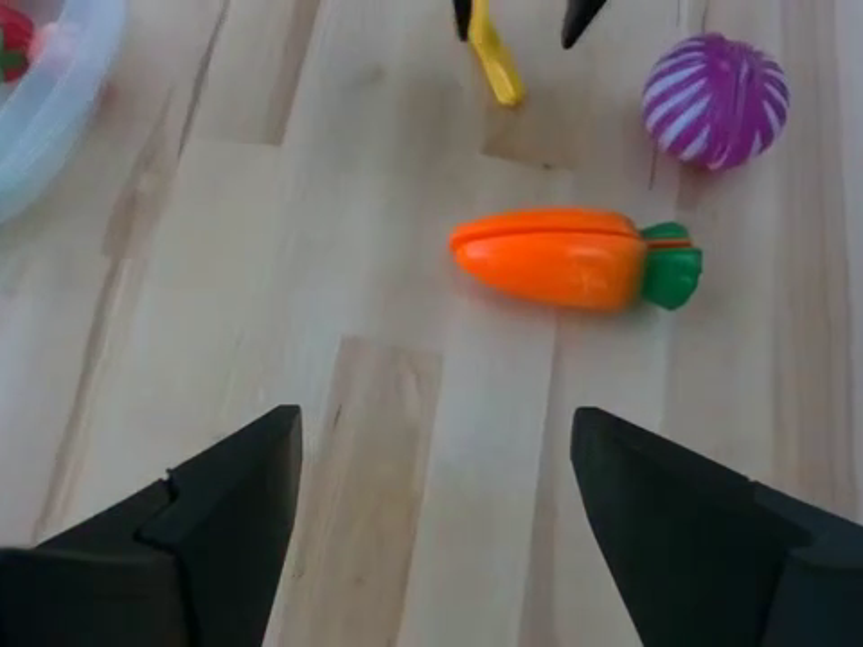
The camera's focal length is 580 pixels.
Filling the blank in 'the tupperware is to the ___ of the orange toy carrot', which word makes it false, left or right?
right
Turn the image upside down: which of the orange toy carrot or the tupperware would now appear higher?
the orange toy carrot
After a 90-degree clockwise rotation of the image, is the orange toy carrot positioned below or above the pink ball?
above
If this photo were flipped left to right, would the pink ball appear to the left or right of the tupperware?
left
